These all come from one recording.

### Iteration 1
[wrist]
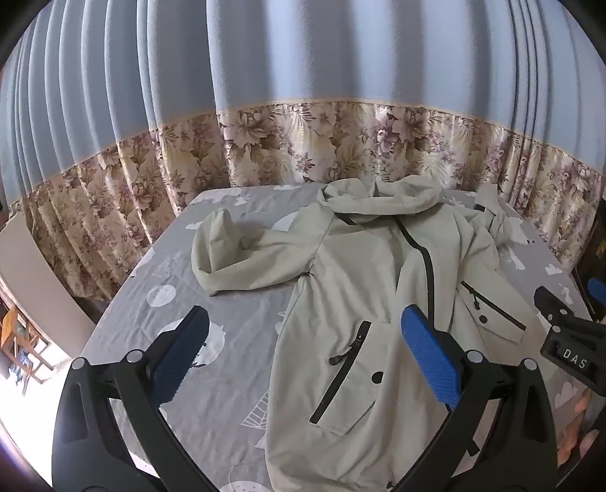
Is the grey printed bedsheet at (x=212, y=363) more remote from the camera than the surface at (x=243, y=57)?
no
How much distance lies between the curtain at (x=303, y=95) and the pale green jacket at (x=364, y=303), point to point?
approximately 52.6 cm
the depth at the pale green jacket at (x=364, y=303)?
approximately 29.6 cm
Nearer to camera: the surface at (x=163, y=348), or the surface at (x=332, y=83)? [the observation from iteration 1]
the surface at (x=163, y=348)

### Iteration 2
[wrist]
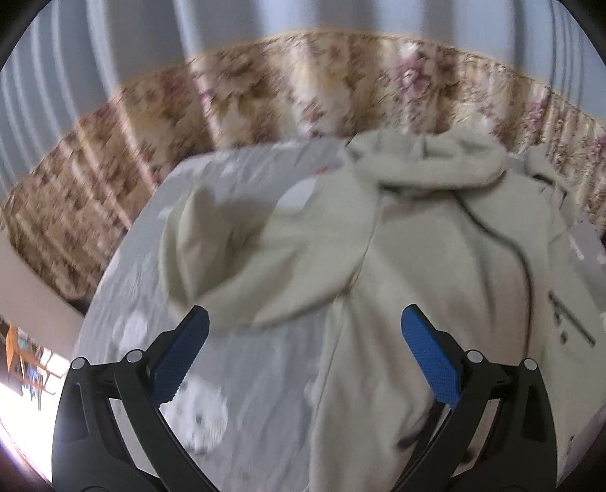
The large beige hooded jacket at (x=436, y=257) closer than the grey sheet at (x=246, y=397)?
no
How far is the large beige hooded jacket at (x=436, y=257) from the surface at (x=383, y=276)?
approximately 5.9 cm

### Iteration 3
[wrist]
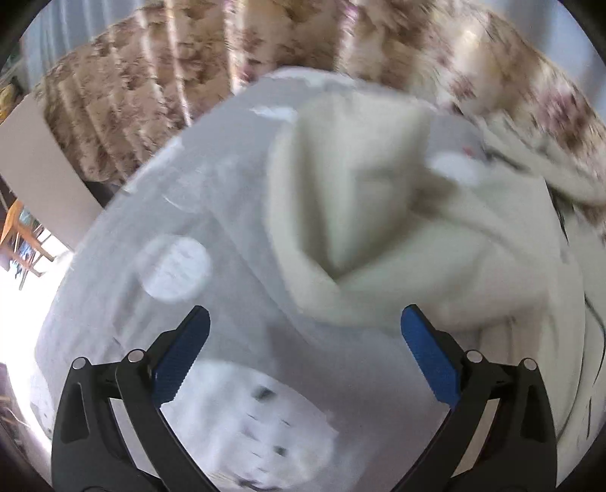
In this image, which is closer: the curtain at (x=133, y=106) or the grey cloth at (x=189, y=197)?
the grey cloth
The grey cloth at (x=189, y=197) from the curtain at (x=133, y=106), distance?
approximately 88.7 cm
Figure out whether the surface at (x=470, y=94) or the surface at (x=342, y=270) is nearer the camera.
the surface at (x=342, y=270)

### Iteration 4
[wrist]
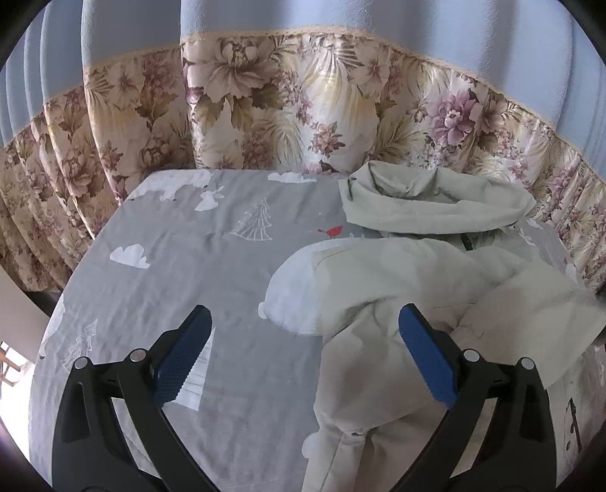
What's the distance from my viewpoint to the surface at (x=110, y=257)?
approximately 23.7 cm
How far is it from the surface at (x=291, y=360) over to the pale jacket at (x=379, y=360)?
approximately 8.1 cm
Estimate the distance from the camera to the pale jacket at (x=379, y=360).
approximately 13.0 cm
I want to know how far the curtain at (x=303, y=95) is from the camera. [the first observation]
approximately 52.5 cm
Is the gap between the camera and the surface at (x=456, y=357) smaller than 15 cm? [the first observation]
yes
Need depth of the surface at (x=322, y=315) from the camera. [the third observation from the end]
approximately 21.8 cm
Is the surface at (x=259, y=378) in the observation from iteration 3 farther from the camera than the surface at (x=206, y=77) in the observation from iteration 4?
no
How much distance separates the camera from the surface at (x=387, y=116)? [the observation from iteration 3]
approximately 10.3 cm
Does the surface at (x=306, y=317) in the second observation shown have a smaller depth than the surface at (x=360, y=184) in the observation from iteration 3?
no
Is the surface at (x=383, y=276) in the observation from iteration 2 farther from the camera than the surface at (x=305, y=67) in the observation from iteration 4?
no
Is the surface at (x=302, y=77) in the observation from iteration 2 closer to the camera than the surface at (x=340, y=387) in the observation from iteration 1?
no
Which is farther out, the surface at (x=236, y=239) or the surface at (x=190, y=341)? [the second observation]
the surface at (x=236, y=239)
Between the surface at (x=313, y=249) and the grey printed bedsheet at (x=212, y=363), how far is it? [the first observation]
approximately 22.3 cm
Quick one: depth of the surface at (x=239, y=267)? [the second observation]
approximately 23.6 cm
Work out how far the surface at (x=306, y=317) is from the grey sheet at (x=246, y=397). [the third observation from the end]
approximately 9.7 cm
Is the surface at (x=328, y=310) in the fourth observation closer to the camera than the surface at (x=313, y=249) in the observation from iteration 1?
yes
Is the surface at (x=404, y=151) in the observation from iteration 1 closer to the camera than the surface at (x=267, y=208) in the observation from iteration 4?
no
